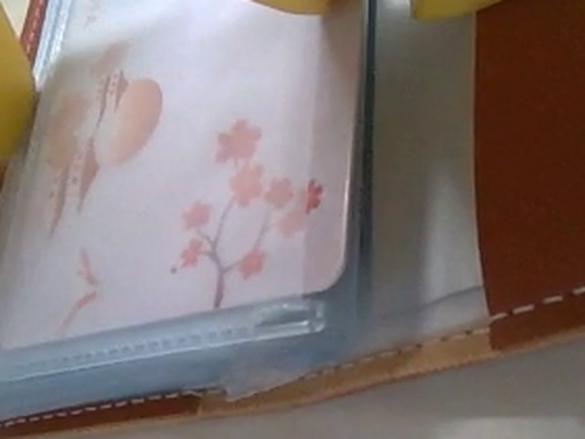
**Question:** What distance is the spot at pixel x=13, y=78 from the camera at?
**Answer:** 132mm

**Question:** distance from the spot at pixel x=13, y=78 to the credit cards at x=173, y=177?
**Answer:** 42mm

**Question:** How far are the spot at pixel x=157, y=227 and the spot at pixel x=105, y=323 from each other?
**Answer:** 13mm

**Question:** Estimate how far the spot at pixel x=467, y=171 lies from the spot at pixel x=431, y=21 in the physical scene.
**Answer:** 22mm

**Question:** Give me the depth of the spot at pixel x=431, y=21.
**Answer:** 100mm

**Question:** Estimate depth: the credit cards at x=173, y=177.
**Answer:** 104mm

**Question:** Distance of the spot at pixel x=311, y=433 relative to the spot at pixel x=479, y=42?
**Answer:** 47mm

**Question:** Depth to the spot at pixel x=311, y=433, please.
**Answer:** 90mm

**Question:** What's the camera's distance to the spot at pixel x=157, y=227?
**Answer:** 102mm

